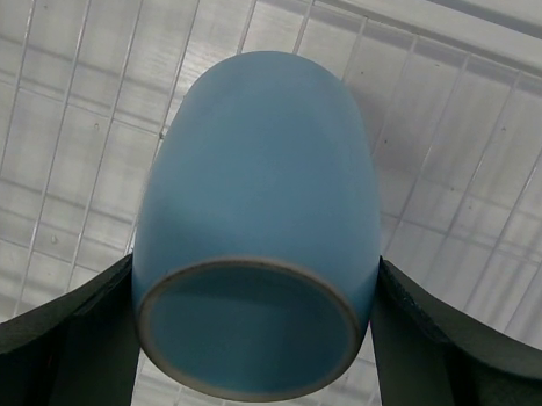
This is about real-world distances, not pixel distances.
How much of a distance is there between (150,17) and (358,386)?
0.269 metres

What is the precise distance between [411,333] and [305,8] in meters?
0.210

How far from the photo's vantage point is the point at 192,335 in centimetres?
12.1

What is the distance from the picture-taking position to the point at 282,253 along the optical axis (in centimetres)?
10.7

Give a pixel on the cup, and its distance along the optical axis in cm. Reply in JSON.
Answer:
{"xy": [259, 187], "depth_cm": 11.5}

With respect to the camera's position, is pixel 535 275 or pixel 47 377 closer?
pixel 47 377

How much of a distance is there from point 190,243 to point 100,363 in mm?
34

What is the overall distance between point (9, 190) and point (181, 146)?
0.219m

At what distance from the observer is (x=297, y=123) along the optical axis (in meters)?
0.135

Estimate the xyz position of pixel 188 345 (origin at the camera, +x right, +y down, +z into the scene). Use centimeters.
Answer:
(-2.2, 3.9, 12.3)

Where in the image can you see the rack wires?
(27, 164)

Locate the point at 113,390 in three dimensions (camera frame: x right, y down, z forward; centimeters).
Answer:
(-3.9, 4.6, 11.1)

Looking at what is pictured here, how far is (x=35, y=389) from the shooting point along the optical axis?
0.077 meters

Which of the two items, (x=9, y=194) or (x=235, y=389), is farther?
(x=9, y=194)

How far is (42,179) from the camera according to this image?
294mm

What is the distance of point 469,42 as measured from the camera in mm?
253

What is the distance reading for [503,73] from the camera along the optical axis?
254 millimetres

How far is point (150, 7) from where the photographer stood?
26.6 cm

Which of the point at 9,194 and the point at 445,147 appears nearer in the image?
the point at 445,147
